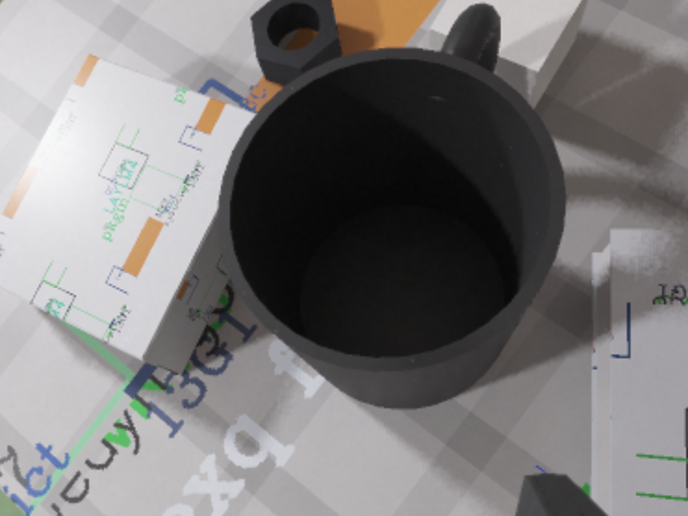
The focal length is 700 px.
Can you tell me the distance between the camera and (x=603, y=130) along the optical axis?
10.52 inches

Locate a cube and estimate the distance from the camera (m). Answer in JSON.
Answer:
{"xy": [525, 8], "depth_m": 0.242}

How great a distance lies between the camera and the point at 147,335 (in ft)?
0.73

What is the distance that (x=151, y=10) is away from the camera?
30.7 centimetres

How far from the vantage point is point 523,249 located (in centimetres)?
20.0

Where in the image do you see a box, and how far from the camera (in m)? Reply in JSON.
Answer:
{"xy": [123, 214], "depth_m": 0.237}

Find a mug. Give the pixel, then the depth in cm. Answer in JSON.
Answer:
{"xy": [395, 216], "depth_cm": 26.3}

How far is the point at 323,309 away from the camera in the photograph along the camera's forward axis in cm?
25.6

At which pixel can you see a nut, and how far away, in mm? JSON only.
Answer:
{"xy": [292, 19], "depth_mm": 288}

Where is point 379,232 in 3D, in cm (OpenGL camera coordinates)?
(1.2, 0.9, -26.1)

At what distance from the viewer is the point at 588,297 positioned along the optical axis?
0.822ft

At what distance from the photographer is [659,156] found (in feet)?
0.86

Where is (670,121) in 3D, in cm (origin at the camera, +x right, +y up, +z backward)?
(11.2, 4.7, -26.5)

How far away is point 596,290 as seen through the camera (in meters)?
0.25
